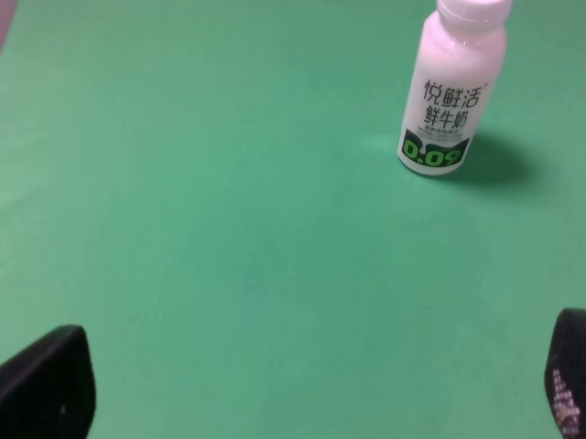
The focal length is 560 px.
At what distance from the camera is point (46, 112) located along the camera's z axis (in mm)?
452

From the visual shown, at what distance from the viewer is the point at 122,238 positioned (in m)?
0.389

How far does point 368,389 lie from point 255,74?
0.901ft

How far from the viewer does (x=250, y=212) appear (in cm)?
39.9

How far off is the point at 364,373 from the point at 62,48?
376 millimetres

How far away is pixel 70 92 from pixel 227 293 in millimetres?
229

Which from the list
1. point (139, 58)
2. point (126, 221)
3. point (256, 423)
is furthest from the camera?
point (139, 58)

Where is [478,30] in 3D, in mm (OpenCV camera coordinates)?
(104, -103, 313)

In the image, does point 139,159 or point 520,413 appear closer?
point 520,413

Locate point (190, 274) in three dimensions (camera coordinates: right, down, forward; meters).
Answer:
(-0.068, 0.039, 0.373)

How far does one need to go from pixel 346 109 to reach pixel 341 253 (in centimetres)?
13.3

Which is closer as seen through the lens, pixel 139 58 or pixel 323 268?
pixel 323 268

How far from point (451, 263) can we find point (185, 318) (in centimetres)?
18.0

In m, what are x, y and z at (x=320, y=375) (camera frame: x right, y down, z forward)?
(0.017, 0.096, 0.336)

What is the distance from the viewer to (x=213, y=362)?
0.341m

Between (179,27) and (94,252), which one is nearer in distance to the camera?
(94,252)

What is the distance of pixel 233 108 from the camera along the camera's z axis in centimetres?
45.3

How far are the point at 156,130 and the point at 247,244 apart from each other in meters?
0.129

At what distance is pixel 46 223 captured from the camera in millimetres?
396

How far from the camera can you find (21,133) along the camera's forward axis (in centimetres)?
44.0

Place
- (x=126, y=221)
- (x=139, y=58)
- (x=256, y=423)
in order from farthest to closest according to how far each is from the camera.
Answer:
(x=139, y=58) > (x=126, y=221) > (x=256, y=423)

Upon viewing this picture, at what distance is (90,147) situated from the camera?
1.417ft

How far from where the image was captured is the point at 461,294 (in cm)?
36.4
